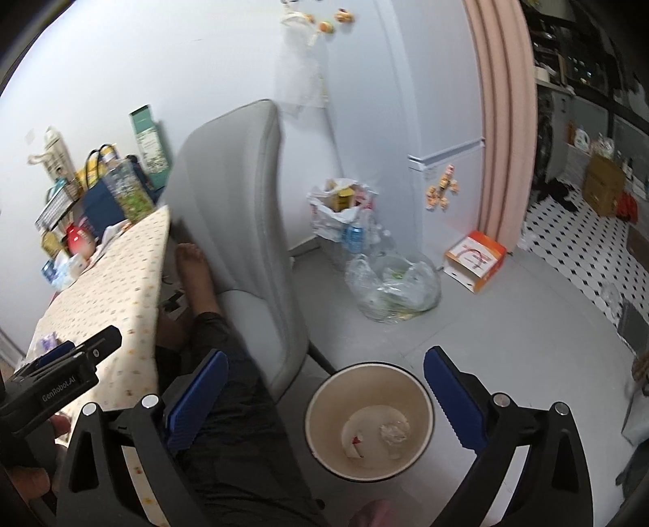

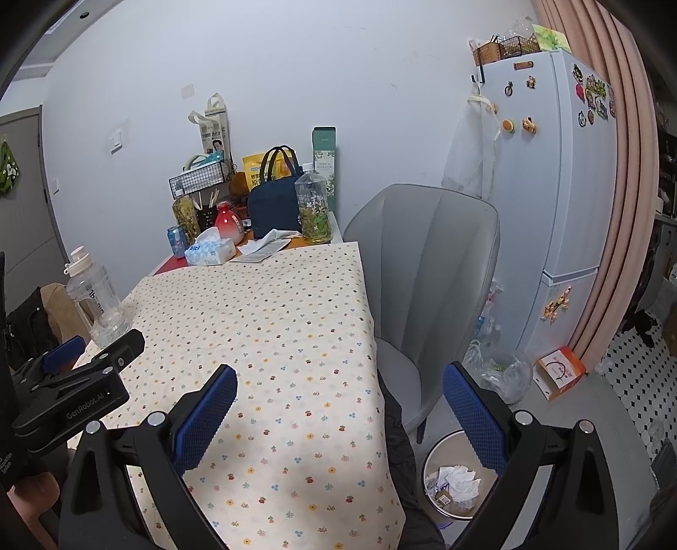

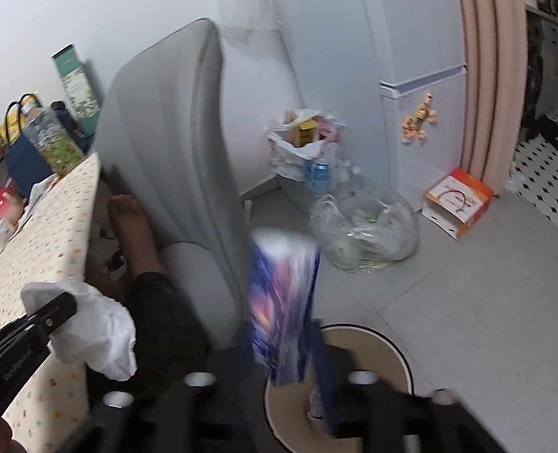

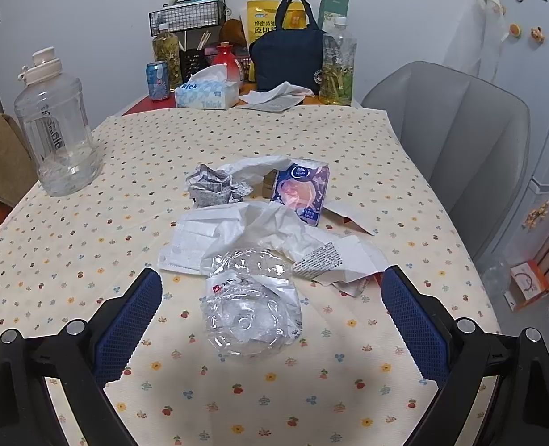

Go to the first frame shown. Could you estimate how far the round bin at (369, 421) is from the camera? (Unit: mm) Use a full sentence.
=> Measured from the camera, the round bin at (369, 421) is 569 mm away.
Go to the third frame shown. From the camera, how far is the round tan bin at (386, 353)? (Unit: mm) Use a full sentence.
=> The depth of the round tan bin at (386, 353) is 401 mm.
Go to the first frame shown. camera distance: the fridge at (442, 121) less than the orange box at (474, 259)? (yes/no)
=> yes
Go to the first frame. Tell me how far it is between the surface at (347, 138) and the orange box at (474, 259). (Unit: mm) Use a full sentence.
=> The Euclidean distance from the surface at (347, 138) to the orange box at (474, 259) measures 768 mm.
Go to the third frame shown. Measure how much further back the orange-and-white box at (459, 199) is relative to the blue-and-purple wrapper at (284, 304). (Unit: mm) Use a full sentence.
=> Relative to the camera, the orange-and-white box at (459, 199) is deeper than the blue-and-purple wrapper at (284, 304) by 787 mm.
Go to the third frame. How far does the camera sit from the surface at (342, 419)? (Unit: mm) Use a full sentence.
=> Seen from the camera, the surface at (342, 419) lies at a depth of 59 mm.
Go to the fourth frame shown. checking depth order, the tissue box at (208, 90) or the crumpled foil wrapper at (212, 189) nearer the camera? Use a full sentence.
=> Between the tissue box at (208, 90) and the crumpled foil wrapper at (212, 189), the one more in the foreground is the crumpled foil wrapper.
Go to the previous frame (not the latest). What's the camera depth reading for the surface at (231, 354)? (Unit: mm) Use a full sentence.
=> The range from the camera to the surface at (231, 354) is 90 mm.
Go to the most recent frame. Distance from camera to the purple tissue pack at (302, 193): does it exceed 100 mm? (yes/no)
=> yes
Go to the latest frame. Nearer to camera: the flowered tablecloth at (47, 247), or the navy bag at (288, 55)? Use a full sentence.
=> Of the flowered tablecloth at (47, 247) and the navy bag at (288, 55), nearest the camera position is the flowered tablecloth.
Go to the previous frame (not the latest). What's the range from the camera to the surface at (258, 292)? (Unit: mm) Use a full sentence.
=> The surface at (258, 292) lies at roughly 118 mm from the camera.
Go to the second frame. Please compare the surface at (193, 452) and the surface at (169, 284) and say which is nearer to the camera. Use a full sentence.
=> Between the surface at (193, 452) and the surface at (169, 284), the one more in the foreground is the surface at (193, 452).
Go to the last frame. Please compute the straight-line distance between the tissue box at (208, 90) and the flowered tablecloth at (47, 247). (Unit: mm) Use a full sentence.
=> The direct distance between the tissue box at (208, 90) and the flowered tablecloth at (47, 247) works out to 470 mm.
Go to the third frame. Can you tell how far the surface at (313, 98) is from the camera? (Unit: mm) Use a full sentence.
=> Looking through the camera, the surface at (313, 98) is about 1035 mm away.
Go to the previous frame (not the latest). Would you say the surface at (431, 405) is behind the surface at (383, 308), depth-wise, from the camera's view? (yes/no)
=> no
